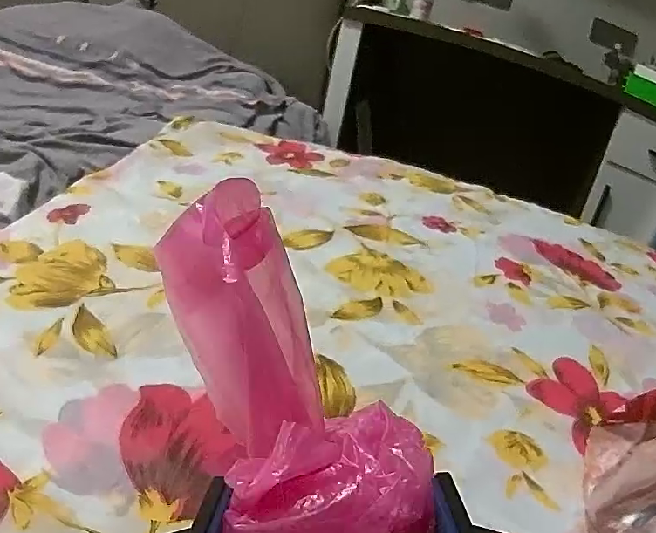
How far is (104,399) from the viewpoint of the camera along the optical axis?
192 millimetres

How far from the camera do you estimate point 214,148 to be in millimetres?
489

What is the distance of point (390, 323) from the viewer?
28.0 cm

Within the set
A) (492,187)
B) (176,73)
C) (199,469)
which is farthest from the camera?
(492,187)

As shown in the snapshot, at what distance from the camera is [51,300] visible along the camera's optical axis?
243mm

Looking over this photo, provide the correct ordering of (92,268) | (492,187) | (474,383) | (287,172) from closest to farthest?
(474,383)
(92,268)
(287,172)
(492,187)

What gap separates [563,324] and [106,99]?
3.595 ft

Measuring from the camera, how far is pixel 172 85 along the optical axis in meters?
1.247

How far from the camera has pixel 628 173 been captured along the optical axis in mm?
1191

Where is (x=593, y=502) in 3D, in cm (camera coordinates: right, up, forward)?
(10.4, -8.7, 17.2)

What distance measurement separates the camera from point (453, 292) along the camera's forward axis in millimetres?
324

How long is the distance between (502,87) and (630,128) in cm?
37.2

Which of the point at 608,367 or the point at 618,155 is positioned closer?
the point at 608,367

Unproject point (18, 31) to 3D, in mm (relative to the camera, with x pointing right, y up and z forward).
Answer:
(-892, 735, 1268)

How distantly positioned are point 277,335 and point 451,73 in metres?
1.488

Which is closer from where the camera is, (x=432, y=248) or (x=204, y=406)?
(x=204, y=406)

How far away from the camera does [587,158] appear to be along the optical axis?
4.157 feet

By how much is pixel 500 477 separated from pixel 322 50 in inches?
56.13

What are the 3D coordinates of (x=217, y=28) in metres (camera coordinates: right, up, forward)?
(-0.322, 0.722, 1.455)

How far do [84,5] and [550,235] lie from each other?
5.074 feet

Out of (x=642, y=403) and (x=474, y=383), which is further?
(x=474, y=383)

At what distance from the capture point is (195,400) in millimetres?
202

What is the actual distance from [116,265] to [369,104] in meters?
1.394
